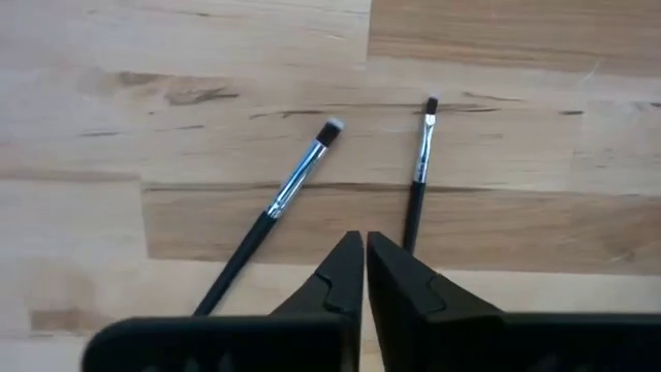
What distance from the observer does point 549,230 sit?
0.168 metres

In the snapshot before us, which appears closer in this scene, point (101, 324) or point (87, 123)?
point (87, 123)

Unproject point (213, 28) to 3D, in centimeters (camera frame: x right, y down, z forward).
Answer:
(-5.1, -6.6, 13.8)

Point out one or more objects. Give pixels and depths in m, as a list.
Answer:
- thin liner [418,179]: 0.158 m
- silver-ferruled brush [276,205]: 0.154 m

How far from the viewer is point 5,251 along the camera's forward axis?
0.534ft

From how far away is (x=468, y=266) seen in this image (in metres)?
0.172

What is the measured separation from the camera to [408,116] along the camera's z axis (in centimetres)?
15.0

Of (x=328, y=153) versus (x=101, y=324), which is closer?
(x=328, y=153)

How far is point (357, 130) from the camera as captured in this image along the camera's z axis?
0.152m

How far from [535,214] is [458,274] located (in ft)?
0.159

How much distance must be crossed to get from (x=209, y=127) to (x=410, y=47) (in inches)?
3.72

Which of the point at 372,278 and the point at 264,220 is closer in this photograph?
the point at 372,278

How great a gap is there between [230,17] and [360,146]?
77mm

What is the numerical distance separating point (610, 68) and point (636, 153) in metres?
0.044

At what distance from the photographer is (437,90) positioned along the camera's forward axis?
148mm

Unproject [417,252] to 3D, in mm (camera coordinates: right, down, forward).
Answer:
(41, 33, 169)

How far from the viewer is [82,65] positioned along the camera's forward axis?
14.1 centimetres

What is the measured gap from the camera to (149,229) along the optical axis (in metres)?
0.162
